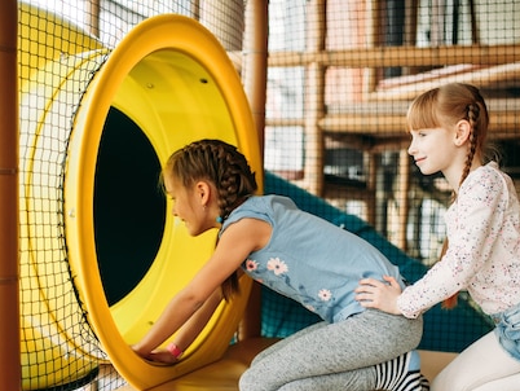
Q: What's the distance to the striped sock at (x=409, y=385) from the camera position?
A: roughly 7.9 ft
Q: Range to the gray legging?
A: roughly 7.8 ft
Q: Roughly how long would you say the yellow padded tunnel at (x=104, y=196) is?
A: roughly 3.2 ft
